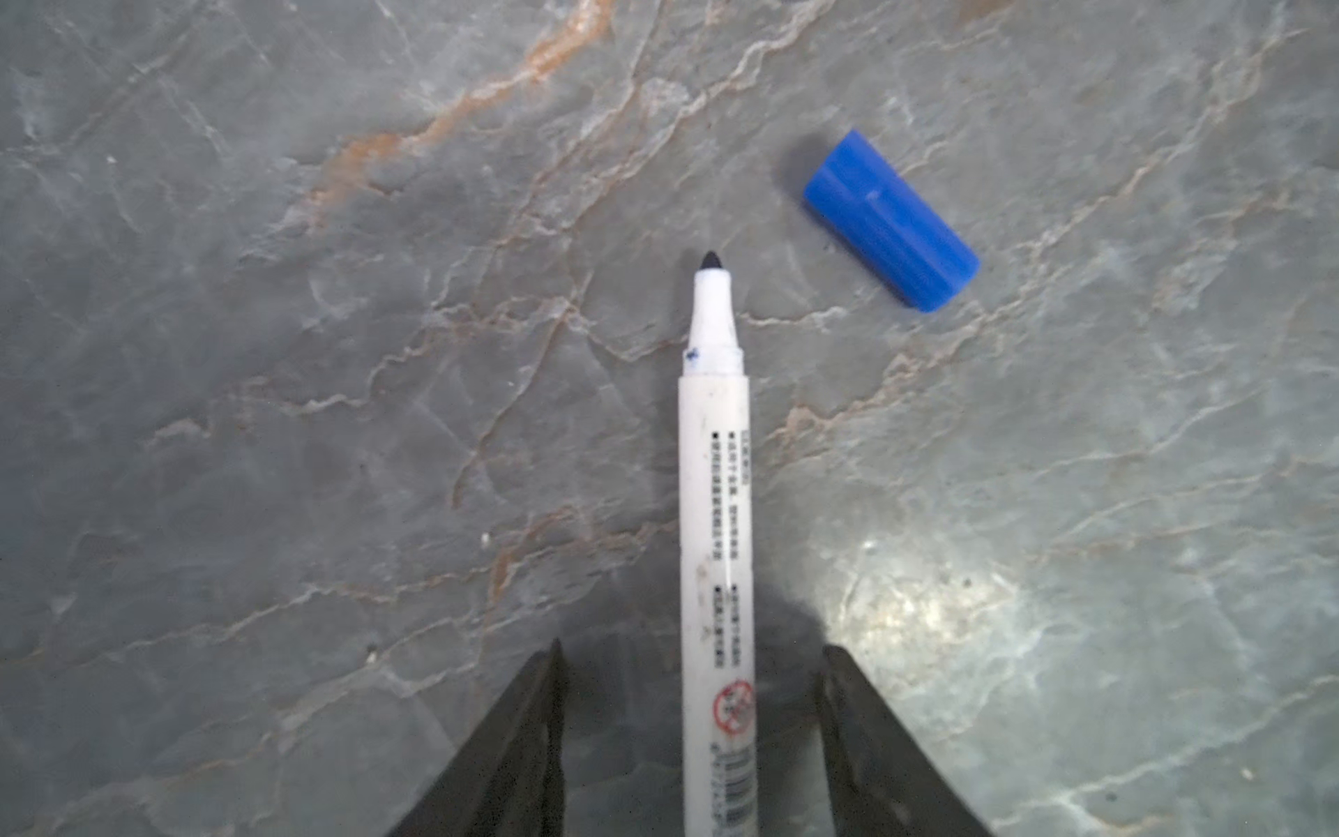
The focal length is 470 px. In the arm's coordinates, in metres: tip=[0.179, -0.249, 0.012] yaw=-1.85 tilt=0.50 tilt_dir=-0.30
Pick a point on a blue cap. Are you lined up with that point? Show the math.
Blue cap: at (891, 220)
Spot straight below the gripper: (674, 684)
Error right in the picture ≈ 0.041 m
Error up in the picture ≈ 0.083 m
Picture right, in the arm's axes = (cos(yaw), sin(yaw)) = (cos(-1.85), sin(-1.85)) = (-0.276, -0.961)
Picture up, in the arm's axes = (-sin(yaw), cos(yaw)) = (0.961, -0.276)
Move = error right × picture right + error up × picture up = 0.041 × (-0.276, -0.961) + 0.083 × (0.961, -0.276) = (0.068, -0.062) m
Goal = tip + move = (0.179, -0.249) + (0.068, -0.062) = (0.247, -0.311) m
Length of the move = √(0.068² + (-0.062)²) = 0.092 m
Lined up (within 0.02 m)? 0.092 ≥ 0.02, so no
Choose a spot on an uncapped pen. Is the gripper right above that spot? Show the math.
Uncapped pen: at (715, 508)
Spot straight below the gripper: (674, 684)
Error right in the picture ≈ 0.008 m
Error up in the picture ≈ 0.034 m
Picture right, in the arm's axes = (cos(yaw), sin(yaw)) = (cos(-1.85), sin(-1.85)) = (-0.276, -0.961)
Picture up, in the arm's axes = (-sin(yaw), cos(yaw)) = (0.961, -0.276)
Move = error right × picture right + error up × picture up = 0.008 × (-0.276, -0.961) + 0.034 × (0.961, -0.276) = (0.030, -0.017) m
Goal = tip + move = (0.179, -0.249) + (0.030, -0.017) = (0.209, -0.266) m
Length of the move = √(0.030² + (-0.017)²) = 0.034 m
Lined up (within 0.02 m)? 0.034 ≥ 0.02, so no
